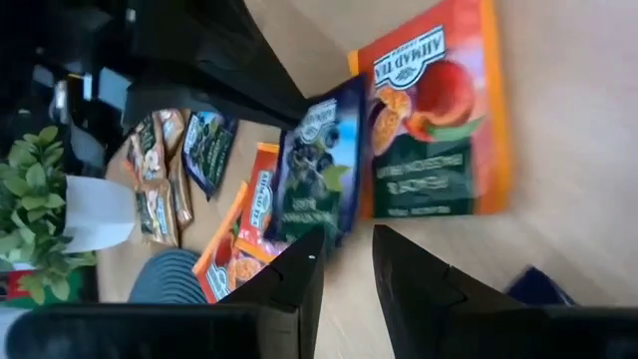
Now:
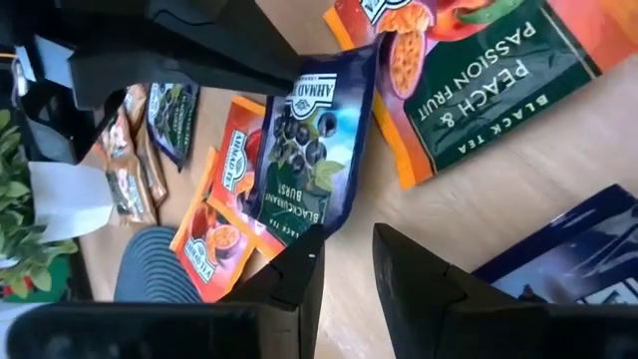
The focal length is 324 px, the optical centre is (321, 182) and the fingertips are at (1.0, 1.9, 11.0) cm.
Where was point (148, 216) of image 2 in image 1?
[170, 238]
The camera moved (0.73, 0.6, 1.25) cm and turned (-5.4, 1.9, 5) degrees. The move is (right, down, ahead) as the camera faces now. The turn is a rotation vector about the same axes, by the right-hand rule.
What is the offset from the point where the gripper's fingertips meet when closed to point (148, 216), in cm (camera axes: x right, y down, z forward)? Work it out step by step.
Match in image 1: (170, 238)
Lens distortion: small, but there's too little parallax to triangulate reliably
Depth ≈ 26.6 cm
Right of the camera ≈ -14.4 cm
Down from the camera ≈ 2.8 cm
Offset = (right, down, depth) − fingertips = (-14.4, 2.8, 26.6) − (1.0, 1.9, 11.0) = (-15.4, 0.9, 15.6) cm
Would closing now pinch that exact spot? no
